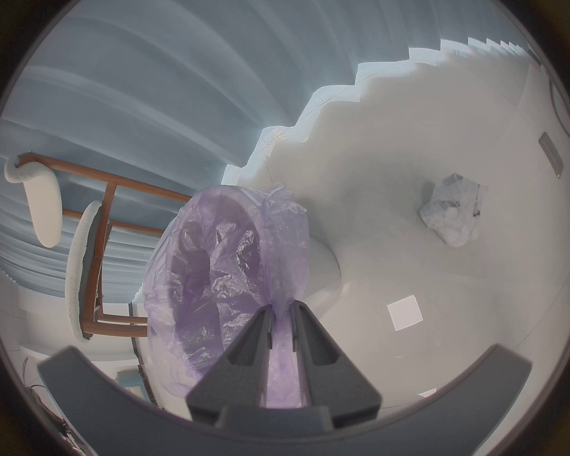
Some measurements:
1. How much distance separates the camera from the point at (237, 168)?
57.9 cm
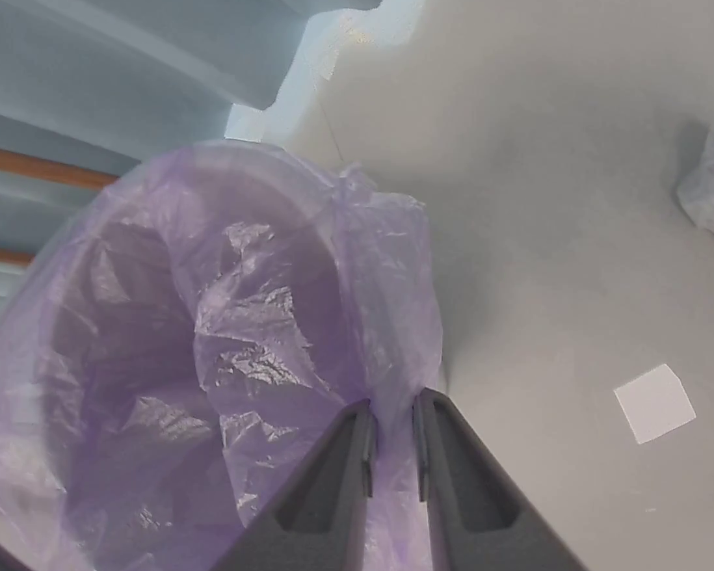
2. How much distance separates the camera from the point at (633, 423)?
20.9 cm
